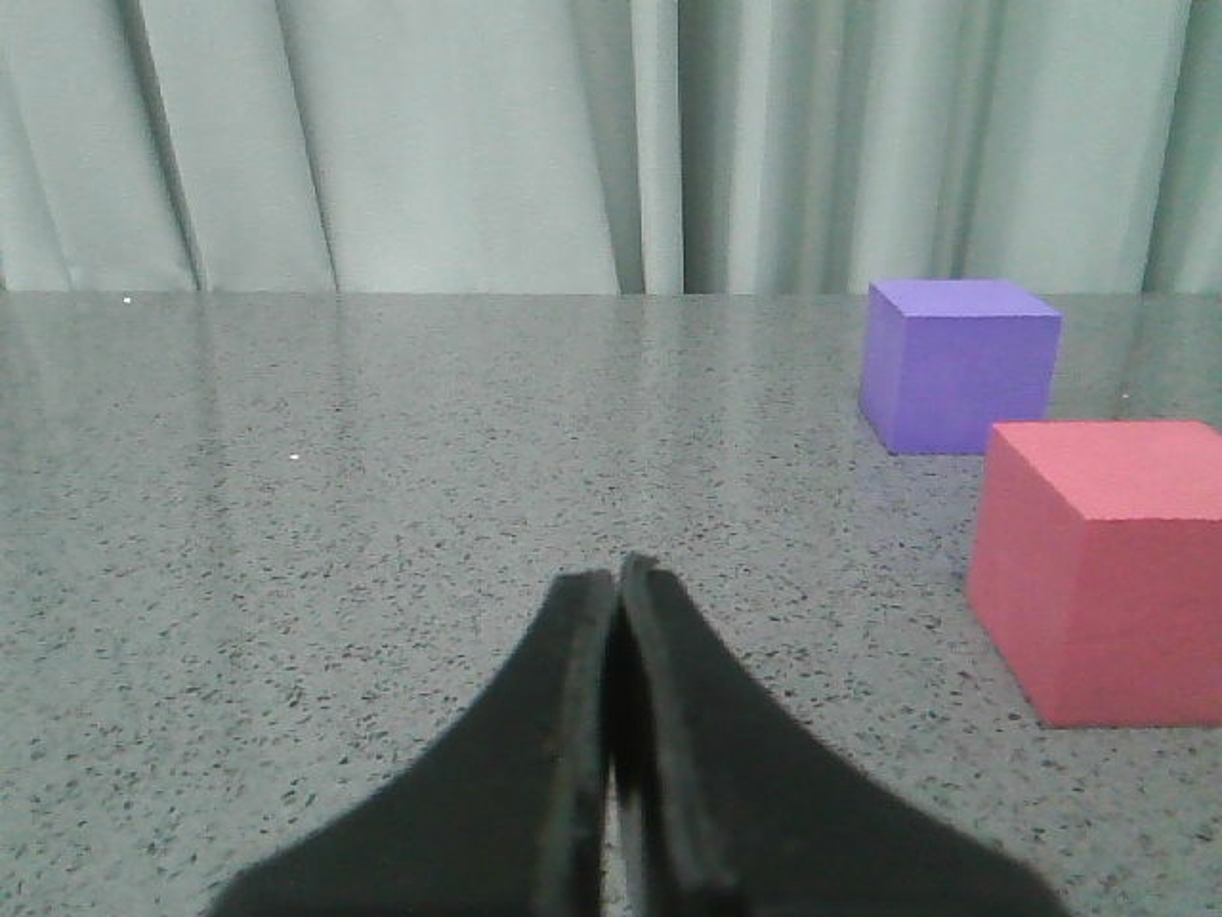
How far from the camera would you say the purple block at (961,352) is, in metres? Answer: About 0.374 m.
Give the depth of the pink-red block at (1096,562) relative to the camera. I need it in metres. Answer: Estimated at 0.221 m.
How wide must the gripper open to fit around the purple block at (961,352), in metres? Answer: Around 0.079 m across.
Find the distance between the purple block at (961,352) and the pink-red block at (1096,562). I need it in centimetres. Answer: 16.6 cm
